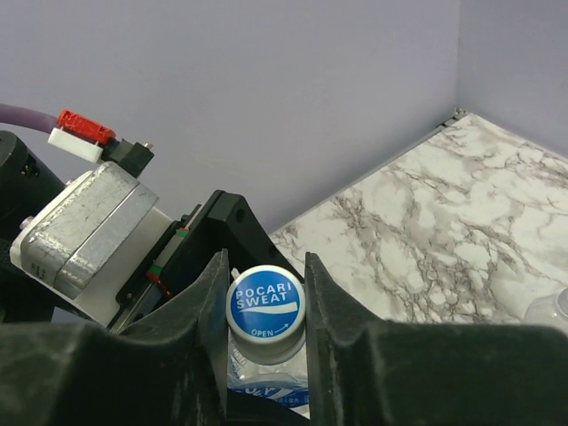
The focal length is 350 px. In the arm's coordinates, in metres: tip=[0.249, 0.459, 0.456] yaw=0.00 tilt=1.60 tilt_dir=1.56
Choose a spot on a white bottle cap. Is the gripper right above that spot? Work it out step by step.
White bottle cap: at (264, 297)
Going straight down, the gripper lands: below the image
Gap right in the image: about 0.003 m
Gap up in the image: about -0.027 m (as if seen from straight overhead; perspective puts the point's pixel above the landing spot)
Image right, in the arm's axes = (cos(yaw), sin(yaw)) = (cos(0.00), sin(0.00)) = (1.000, 0.000)
Image up, in the arm's axes = (-sin(yaw), cos(yaw)) = (0.000, 1.000)
Move = gap right * image right + gap up * image up = 0.003 * (1.000, 0.000) + (-0.027) * (0.000, 1.000) = (0.003, -0.027) m
Target = tip + move = (0.249, 0.459) + (0.003, -0.027) = (0.252, 0.432) m
Length of the move = sqrt(0.003^2 + (-0.027)^2) = 0.027 m
Lined up (within 0.02 m)? 0.027 >= 0.02, so no
